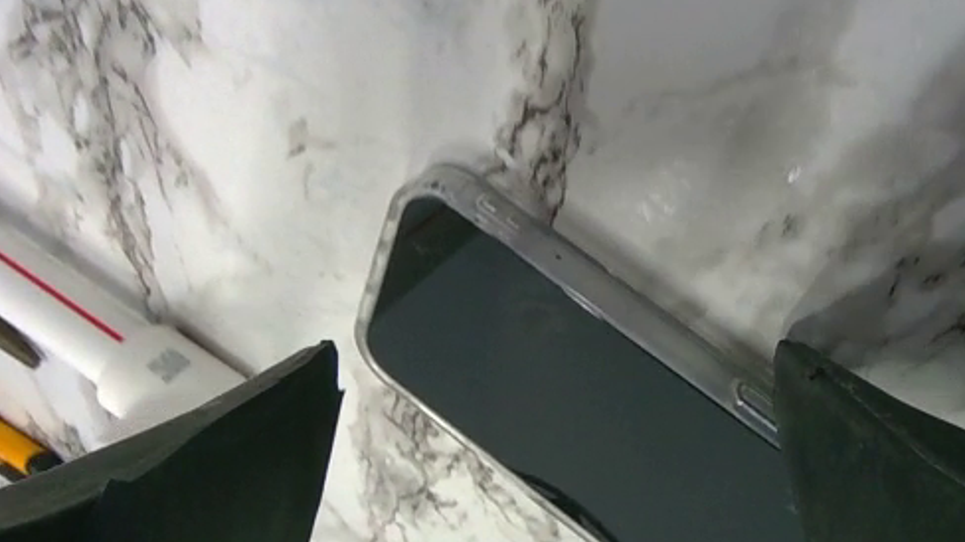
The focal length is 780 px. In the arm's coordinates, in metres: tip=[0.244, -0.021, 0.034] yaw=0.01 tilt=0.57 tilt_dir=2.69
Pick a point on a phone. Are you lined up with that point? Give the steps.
Phone: pixel (619, 416)
Going straight down, the gripper lands at: (593, 314)
Gap right in the image: about 0.007 m
Gap up in the image: about -0.027 m
Image right, in the arm's axes = (cos(yaw), sin(yaw)) = (cos(0.01), sin(0.01)) = (1.000, 0.010)
Image up, in the arm's axes = (-sin(yaw), cos(yaw)) = (-0.010, 1.000)
Move = gap right * image right + gap up * image up = 0.007 * (1.000, 0.010) + (-0.027) * (-0.010, 1.000) = (0.007, -0.027) m
New position = tip + move = (0.244, -0.021) + (0.007, -0.027) = (0.251, -0.048) m
Distance to move = sqrt(0.007^2 + (-0.027)^2) = 0.028 m
Lined up (within 0.02 m)? 0.028 >= 0.02, so no
